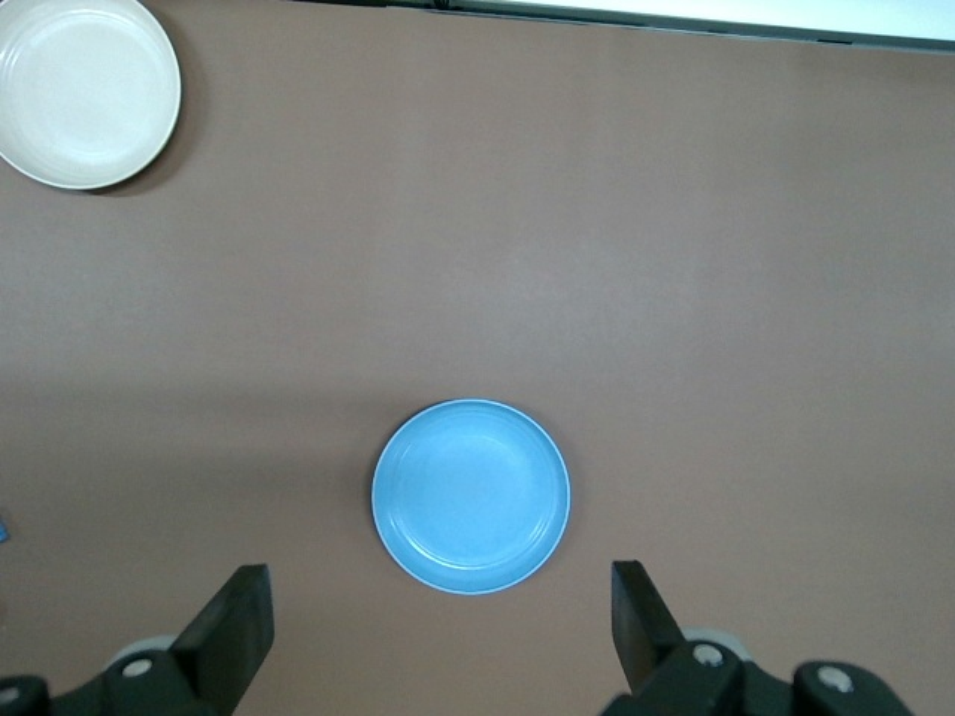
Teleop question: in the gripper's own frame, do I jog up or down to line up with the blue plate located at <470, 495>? down
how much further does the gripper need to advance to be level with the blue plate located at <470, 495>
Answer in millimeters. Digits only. 414
